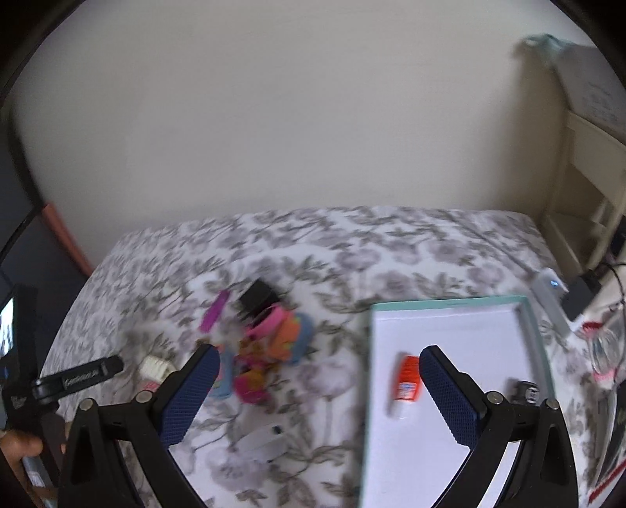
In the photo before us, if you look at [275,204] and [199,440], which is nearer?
[199,440]

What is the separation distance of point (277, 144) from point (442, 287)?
0.405 meters

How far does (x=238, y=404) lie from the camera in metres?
0.258

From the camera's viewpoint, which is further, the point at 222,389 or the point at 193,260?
the point at 193,260

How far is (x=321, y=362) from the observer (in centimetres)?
28.2

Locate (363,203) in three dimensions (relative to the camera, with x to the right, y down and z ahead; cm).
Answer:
(9.8, -15.2, 49.1)

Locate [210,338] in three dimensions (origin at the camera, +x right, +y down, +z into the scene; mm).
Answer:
(-162, 96, 332)

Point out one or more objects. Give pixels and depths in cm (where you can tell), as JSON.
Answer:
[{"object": "teal-rimmed white tray", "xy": [542, 352]}, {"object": "orange-capped tube", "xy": [407, 385], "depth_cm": 22.1}]

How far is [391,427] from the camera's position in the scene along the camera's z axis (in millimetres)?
210

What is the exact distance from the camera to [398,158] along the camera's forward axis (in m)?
0.409

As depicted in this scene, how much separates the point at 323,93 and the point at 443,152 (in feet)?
0.831

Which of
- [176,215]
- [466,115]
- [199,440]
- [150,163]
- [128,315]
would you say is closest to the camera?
[199,440]

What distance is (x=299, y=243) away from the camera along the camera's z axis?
43.9 centimetres

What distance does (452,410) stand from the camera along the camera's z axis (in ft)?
0.228

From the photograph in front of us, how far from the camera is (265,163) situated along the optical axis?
469mm

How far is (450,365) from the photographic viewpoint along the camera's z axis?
0.083 metres

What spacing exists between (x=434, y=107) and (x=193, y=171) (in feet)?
1.842

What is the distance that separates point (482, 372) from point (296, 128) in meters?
0.502
